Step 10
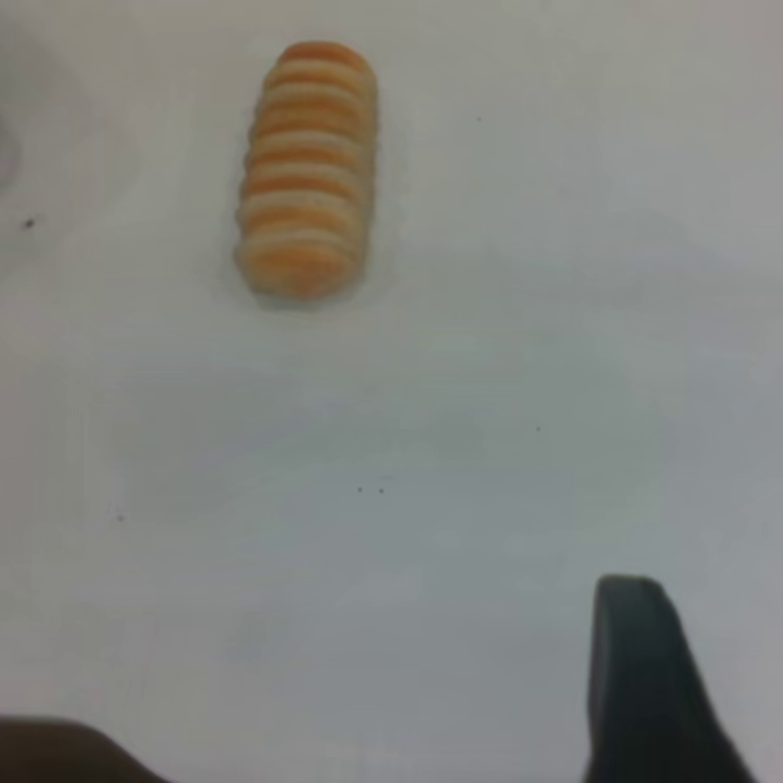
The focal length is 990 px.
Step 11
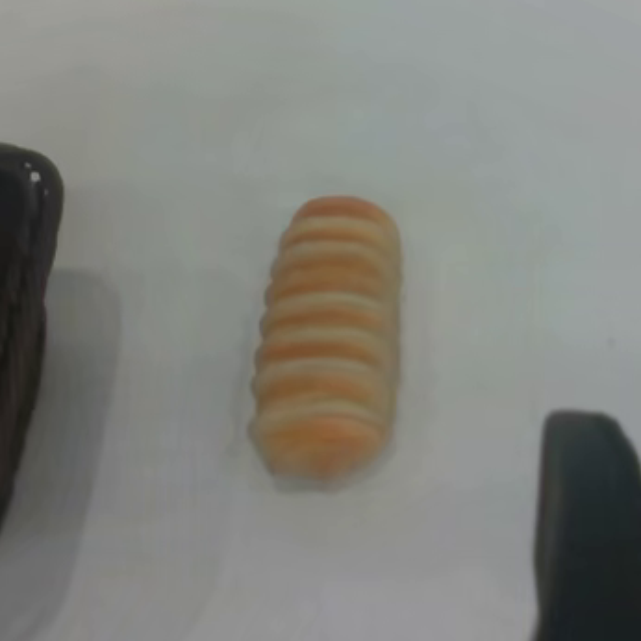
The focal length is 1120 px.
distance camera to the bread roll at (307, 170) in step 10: 47.3 centimetres.
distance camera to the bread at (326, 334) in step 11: 49.5 centimetres.
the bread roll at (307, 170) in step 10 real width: 6.4 centimetres.
